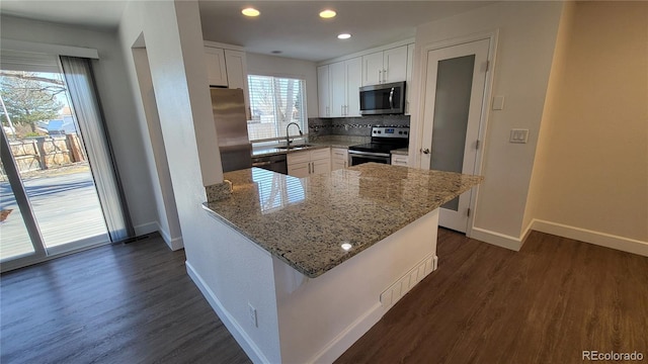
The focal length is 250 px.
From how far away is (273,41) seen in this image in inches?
124

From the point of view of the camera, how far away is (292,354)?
125 cm

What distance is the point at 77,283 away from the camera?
7.52 feet

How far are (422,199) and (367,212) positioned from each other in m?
0.36

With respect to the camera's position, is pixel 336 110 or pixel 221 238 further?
pixel 336 110

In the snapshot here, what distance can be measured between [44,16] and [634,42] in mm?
5230

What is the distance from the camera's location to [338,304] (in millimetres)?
1421

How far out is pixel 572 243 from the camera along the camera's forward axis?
105 inches

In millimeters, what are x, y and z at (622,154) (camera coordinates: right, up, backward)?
(2821, 263, -2391)

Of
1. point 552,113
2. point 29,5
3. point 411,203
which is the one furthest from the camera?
point 552,113

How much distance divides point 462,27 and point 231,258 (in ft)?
9.53

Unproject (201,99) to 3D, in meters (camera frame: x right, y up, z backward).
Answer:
(-0.68, 0.46, -1.41)

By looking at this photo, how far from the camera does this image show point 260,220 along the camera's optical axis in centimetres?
119

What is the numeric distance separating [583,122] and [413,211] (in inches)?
104

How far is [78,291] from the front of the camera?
85.7 inches

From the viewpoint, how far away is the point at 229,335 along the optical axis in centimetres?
167

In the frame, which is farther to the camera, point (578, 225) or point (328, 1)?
point (578, 225)

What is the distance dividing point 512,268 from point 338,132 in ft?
11.3

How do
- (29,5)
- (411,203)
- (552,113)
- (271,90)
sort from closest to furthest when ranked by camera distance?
1. (411,203)
2. (29,5)
3. (552,113)
4. (271,90)

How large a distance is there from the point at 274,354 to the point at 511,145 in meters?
2.62

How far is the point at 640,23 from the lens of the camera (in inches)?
84.2

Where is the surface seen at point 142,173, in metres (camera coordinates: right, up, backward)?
(-2.28, 0.11, -3.17)
